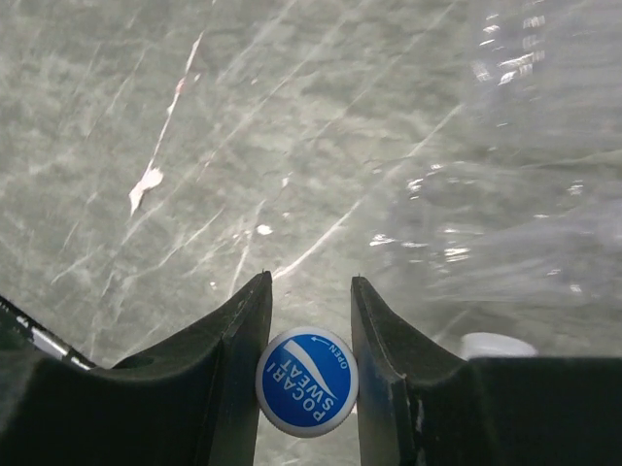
Estimate how far the surface at 189,177 lies from the surface at 450,306 in the physical scene.
[A] 459 millimetres
[B] 162 millimetres
[C] 272 millimetres
[D] 773 millimetres
[B] 162 millimetres
Farther one, the surface at 4,333 or the surface at 450,306?
[A] the surface at 450,306
[B] the surface at 4,333
[B] the surface at 4,333
depth from camera for the surface at 563,195
[A] 186 millimetres
[B] 118 millimetres
[A] 186 millimetres
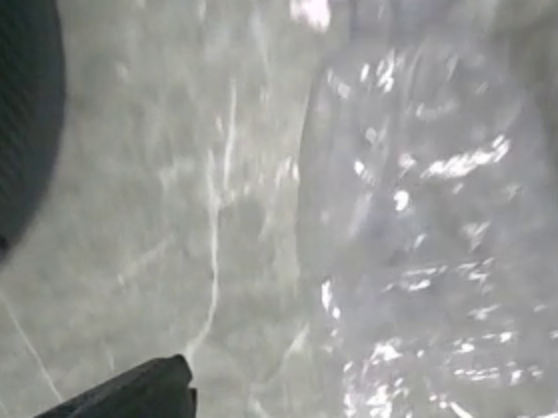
Estimate how far the surface at 337,367 lies from the surface at 557,271 in the physical scene.
[A] 79 millimetres
[B] 139 millimetres
[A] 79 millimetres
depth from camera for the surface at 179,269
[A] 196 millimetres
[B] 293 millimetres
[B] 293 millimetres
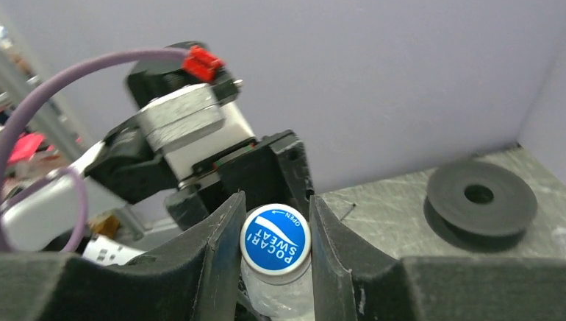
Estimate how far the surface at 136,165 lies from the surface at 401,238 in the physical scene.
[A] 269 millimetres
[B] 128 millimetres
[C] 568 millimetres
[D] 1197 millimetres
[C] 568 millimetres
depth from camera for the surface at 322,317
[A] 91 millimetres
[B] 185 millimetres
[C] 374 millimetres
[A] 91 millimetres
